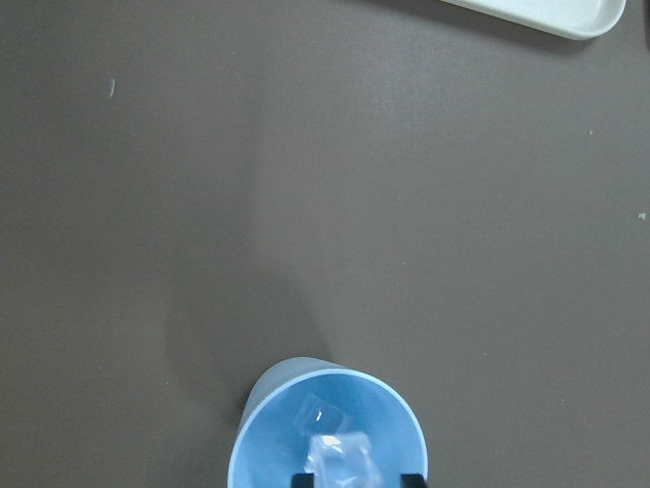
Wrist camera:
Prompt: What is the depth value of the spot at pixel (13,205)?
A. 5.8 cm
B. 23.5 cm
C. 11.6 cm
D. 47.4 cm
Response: B

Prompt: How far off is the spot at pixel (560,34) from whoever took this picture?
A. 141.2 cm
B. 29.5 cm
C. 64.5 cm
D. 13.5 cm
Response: B

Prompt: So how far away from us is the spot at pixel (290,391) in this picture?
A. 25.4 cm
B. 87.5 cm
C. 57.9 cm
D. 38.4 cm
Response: A

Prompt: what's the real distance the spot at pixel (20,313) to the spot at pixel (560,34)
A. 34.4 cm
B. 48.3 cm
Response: A

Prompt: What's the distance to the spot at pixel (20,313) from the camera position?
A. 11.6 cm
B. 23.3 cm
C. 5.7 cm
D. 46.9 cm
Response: B

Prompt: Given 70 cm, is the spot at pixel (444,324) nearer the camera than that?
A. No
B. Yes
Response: B

